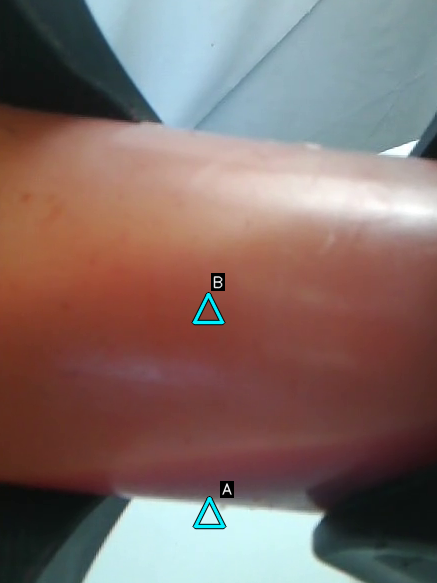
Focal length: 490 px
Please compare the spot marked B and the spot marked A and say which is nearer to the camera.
The spot marked B.
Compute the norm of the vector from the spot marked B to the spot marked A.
19.4 centimetres.
